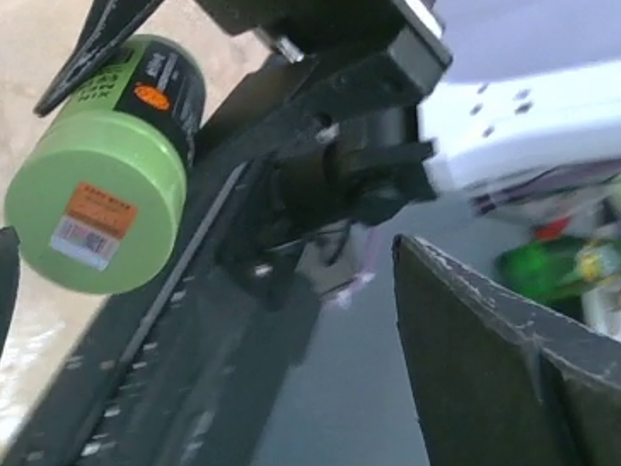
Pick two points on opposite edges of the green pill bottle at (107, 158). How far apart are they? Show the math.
Actual size: about 4.6 cm
Edges: (54, 121), (182, 210)
Apparent size = sqrt((182 - 54)^2 + (210 - 121)^2) = 156 px
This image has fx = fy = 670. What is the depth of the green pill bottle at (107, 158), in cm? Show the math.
Distance = focal length * actual size / apparent size = 670 * 4.6 / 156 = 19.8 cm
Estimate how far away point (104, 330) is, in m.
0.414
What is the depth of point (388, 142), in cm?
46.1
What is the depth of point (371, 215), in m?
0.489
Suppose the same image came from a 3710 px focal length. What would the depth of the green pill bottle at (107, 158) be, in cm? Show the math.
Distance = focal length * actual size / apparent size = 3710 * 4.6 / 156 = 109.4 cm
